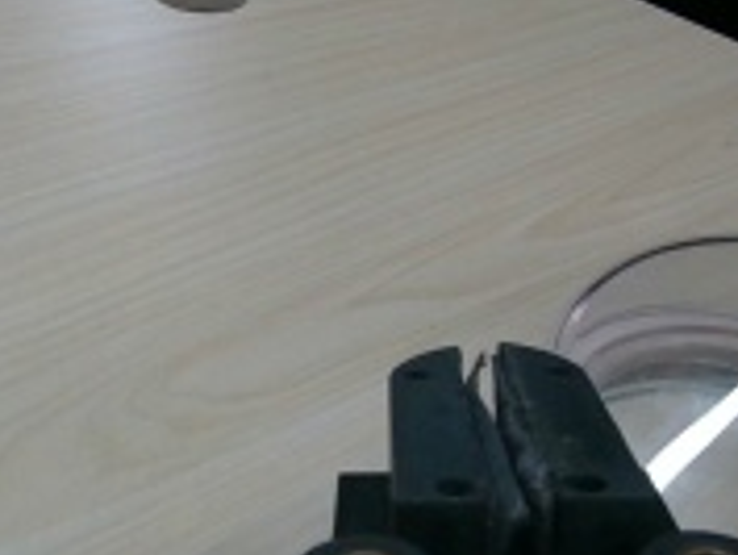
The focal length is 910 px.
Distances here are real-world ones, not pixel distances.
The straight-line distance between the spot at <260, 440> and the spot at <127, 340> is 59 millimetres.
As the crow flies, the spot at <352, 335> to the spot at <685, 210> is 175 millimetres.
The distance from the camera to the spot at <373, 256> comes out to 333 millimetres.
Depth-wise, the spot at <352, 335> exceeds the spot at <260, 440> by 41 millimetres.
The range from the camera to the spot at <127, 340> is 283 millimetres.
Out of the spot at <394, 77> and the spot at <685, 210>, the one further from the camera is the spot at <394, 77>.
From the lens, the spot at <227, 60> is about 454 millimetres away.
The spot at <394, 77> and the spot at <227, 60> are 82 millimetres apart.
